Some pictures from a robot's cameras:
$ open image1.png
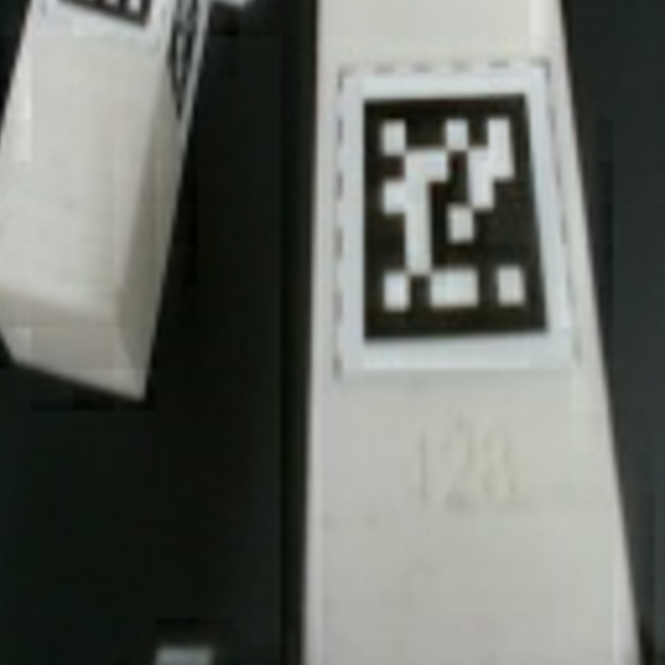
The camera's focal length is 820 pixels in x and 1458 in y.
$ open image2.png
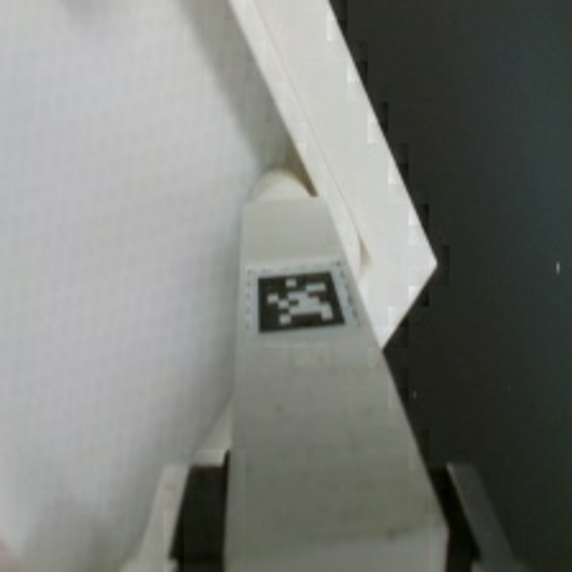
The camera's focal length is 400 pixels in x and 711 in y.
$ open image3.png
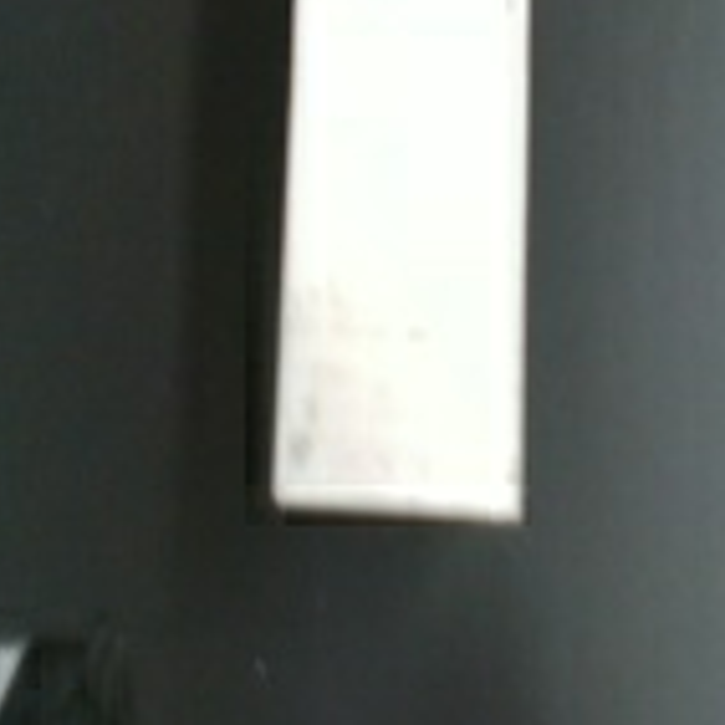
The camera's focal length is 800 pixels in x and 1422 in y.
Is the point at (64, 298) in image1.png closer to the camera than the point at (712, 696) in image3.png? no
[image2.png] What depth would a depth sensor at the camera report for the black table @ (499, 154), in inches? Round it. 8
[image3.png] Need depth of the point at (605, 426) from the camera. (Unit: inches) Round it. 5
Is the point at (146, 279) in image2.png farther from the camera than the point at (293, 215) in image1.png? no
